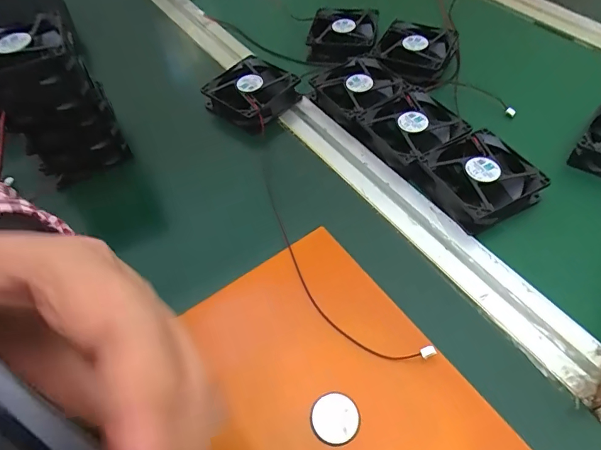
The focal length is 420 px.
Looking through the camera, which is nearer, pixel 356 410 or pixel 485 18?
pixel 356 410

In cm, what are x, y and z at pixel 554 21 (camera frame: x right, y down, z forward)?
(30.8, -24.7, 50.7)

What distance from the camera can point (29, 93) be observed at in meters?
0.343

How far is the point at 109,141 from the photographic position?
40.7 cm

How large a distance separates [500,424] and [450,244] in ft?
0.461

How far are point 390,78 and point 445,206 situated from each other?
168 mm

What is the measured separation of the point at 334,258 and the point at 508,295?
0.135 m

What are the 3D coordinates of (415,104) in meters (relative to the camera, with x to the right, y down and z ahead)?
(0.114, -0.120, 0.415)

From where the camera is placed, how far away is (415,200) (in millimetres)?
373

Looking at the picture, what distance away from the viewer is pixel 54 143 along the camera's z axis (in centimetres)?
38.0

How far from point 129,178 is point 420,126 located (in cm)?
30.7

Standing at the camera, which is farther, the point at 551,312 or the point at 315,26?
the point at 315,26

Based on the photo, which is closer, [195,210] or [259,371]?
[259,371]

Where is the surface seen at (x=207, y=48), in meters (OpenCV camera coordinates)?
(-0.138, -0.262, 0.622)

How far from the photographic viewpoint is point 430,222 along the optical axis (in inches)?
14.03

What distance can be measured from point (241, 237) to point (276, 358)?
1.288 ft

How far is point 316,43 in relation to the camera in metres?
0.490

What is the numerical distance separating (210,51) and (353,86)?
292mm

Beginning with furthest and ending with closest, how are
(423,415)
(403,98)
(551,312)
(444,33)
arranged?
(444,33) > (403,98) > (551,312) > (423,415)

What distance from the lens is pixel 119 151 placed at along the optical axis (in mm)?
424

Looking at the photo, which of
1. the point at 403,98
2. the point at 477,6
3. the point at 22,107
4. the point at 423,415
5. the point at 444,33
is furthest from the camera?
the point at 477,6

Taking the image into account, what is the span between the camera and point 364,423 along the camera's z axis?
0.253 metres

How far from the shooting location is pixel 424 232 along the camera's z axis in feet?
1.158
